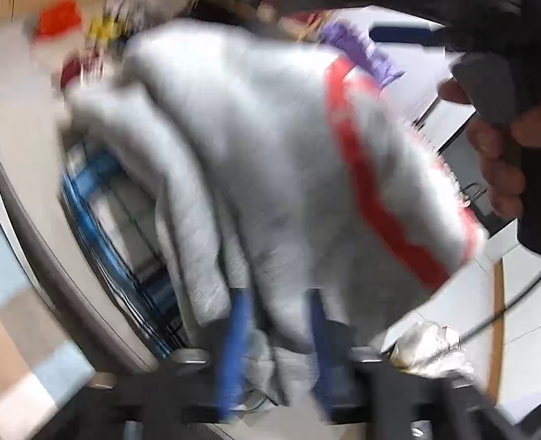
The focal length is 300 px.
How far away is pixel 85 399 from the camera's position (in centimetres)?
5.2

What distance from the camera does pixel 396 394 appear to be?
5.7 centimetres

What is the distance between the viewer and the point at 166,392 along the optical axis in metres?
0.059

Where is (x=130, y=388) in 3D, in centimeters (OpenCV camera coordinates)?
(-3.3, 4.0, 5.8)

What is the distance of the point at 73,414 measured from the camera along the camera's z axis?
0.047m

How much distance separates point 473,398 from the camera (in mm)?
51

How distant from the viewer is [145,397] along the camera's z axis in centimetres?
5.6

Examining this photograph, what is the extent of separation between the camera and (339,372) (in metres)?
0.069

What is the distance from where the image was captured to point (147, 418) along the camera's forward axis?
0.163 ft
